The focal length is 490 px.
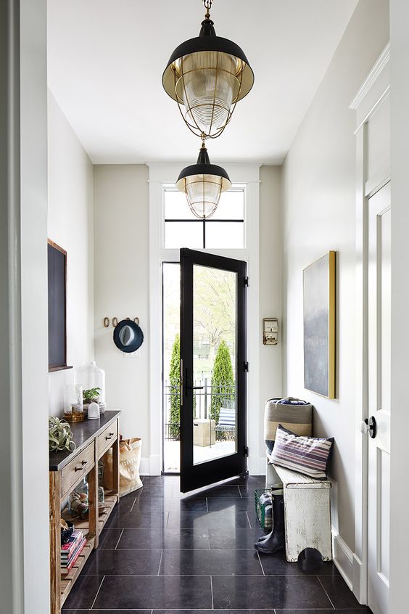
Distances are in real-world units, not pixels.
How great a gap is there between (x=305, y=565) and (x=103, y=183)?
3842 mm

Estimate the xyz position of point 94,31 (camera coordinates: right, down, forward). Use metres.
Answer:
(-0.63, -1.57, 2.81)

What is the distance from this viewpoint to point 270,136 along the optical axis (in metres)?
4.30

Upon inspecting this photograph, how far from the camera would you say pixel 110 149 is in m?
4.61

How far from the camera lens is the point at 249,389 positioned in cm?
490

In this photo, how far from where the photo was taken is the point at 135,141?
4.41 meters

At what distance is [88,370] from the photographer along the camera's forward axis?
13.9 ft

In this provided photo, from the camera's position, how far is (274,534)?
314 cm

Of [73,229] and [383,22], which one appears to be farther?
[73,229]

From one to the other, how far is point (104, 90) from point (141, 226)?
5.43 feet

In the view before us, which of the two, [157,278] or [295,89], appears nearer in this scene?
[295,89]

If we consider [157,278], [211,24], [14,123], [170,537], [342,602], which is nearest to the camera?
[14,123]

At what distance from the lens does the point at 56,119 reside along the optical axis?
364 centimetres

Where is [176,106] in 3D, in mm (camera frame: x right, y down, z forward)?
(-207, -1485, 3643)

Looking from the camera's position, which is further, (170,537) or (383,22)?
(170,537)

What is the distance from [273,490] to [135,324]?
2273mm

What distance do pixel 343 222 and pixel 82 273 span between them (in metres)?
2.53

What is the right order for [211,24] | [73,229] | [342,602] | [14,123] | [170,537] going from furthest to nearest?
[73,229]
[170,537]
[342,602]
[211,24]
[14,123]

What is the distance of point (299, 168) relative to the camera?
13.5 ft

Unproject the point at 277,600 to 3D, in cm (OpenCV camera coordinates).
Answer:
(38, 153, 256)

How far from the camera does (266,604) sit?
2.52 m

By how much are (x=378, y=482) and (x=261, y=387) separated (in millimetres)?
2610

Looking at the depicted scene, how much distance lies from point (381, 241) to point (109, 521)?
2.81 m
